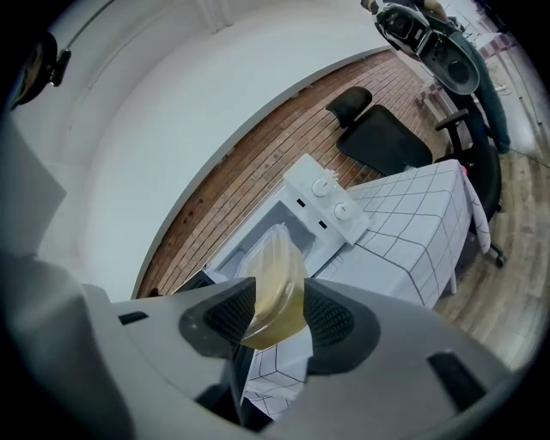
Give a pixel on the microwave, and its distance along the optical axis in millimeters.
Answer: x=300, y=214, 323 mm
